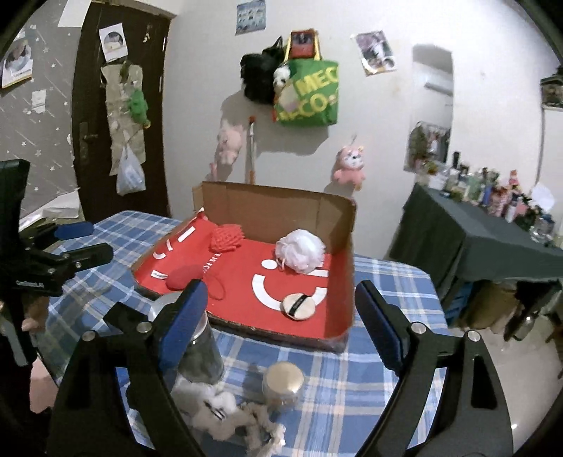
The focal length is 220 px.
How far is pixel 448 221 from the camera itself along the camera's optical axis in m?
0.684

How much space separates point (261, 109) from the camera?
1217mm

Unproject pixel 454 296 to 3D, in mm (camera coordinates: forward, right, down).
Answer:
(684, 769, 317)

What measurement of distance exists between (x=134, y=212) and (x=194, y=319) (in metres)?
0.739

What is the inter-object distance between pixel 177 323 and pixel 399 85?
1400 millimetres

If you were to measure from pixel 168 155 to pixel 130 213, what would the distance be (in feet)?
3.642

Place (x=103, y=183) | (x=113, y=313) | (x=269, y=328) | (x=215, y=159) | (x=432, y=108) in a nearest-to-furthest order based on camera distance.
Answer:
(x=113, y=313) < (x=269, y=328) < (x=432, y=108) < (x=103, y=183) < (x=215, y=159)

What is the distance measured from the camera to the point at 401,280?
403 millimetres

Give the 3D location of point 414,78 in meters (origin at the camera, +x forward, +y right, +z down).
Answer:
(0.871, 0.785, -0.848)

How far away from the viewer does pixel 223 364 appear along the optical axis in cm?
23.2

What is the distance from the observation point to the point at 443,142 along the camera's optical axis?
38.40 inches

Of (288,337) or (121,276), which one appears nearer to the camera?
(288,337)

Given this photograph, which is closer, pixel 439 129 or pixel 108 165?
pixel 439 129

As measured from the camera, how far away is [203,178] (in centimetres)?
153.9

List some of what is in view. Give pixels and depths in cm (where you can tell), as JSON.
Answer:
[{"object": "pouf", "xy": [299, 250], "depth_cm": 40.7}, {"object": "red plush", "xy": [184, 278]}, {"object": "box", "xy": [347, 267]}, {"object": "dark jar", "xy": [202, 352], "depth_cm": 17.8}, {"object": "table", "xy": [387, 281], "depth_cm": 40.0}, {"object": "white plush", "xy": [215, 408]}]

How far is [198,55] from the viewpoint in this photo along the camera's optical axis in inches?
44.32

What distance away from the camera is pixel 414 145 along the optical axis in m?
1.051

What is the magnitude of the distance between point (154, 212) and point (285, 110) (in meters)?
1.289
